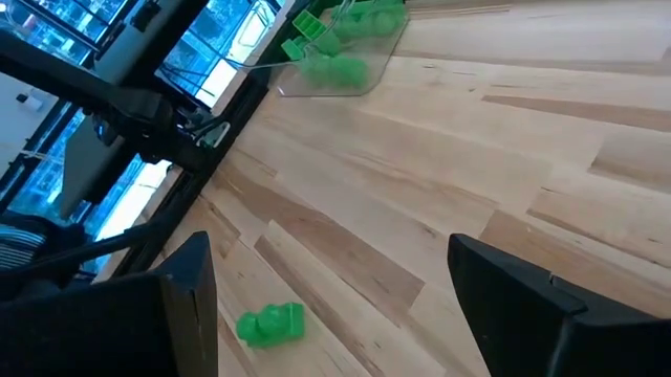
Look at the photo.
Question: I'm curious how long the loose green block seen at (271, 324) is. Report lengths in mm.
Answer: 69 mm

